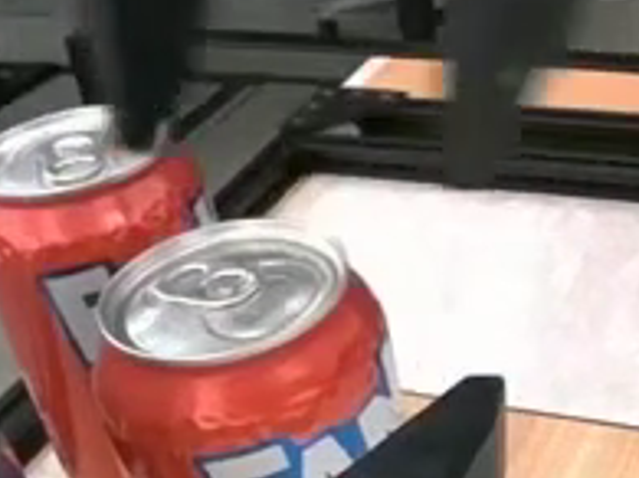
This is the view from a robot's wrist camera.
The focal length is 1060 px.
**Distance, the point at (132, 44) to the point at (532, 234)? Measure in cm. Roughly is fine.**
That's roughly 34 cm.

**What's the depth of the point at (90, 312) in this frame? Measure in cm. Roughly is fine.**
Maybe 30 cm.

**What's the depth to the point at (237, 279)? Measure in cm. Roughly is fine.**
It's 25 cm away.

**how far between the point at (227, 397) and the point at (90, 312)
Measure in cm. Roughly is fine.**
They're about 8 cm apart.

**Hey, which is nearer the camera, the point at (132, 44) or the point at (532, 234)?**
The point at (132, 44) sits closer.

**Is the point at (424, 260) at less than 40 cm from the camera? Reply YES or NO.**
NO

**What's the distance from my viewpoint to the point at (244, 368)? Measure in cm. Roughly is fine.**
Around 23 cm.

